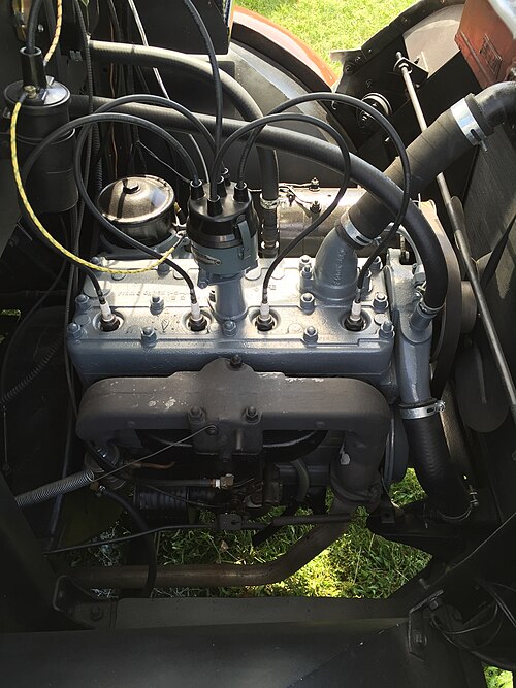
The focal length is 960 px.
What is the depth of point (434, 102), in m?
1.848
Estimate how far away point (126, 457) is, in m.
1.505
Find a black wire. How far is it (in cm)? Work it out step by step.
Position in the image: (391, 136)
Edges: (302, 97), (401, 223)
Apparent size = sqrt((401 - 302)^2 + (223 - 97)^2) = 160 px
True size: about 20.6 cm
Depth = focal length * true size / apparent size = 960 * 20.6 / 160 = 123.6 cm
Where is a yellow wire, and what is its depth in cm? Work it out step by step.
Position in the image: (46, 232)
Edges: (9, 129), (119, 273)
Apparent size = sqrt((119 - 9)^2 + (273 - 129)^2) = 181 px
True size: about 21.1 cm
Depth = focal length * true size / apparent size = 960 * 21.1 / 181 = 111.9 cm
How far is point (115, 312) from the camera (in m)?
1.423
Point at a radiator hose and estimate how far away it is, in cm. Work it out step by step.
Position in the image: (437, 466)
Edges: (402, 410), (457, 521)
Apparent size = sqrt((457 - 402)^2 + (521 - 410)^2) = 124 px
True size: about 19.0 cm
Depth = focal length * true size / apparent size = 960 * 19.0 / 124 = 147.1 cm
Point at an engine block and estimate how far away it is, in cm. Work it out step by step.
Position in the image: (263, 352)
Edges: (71, 324), (393, 333)
Apparent size = sqrt((393 - 71)^2 + (333 - 324)^2) = 322 px
True size: about 47.1 cm
Depth = focal length * true size / apparent size = 960 * 47.1 / 322 = 140.4 cm
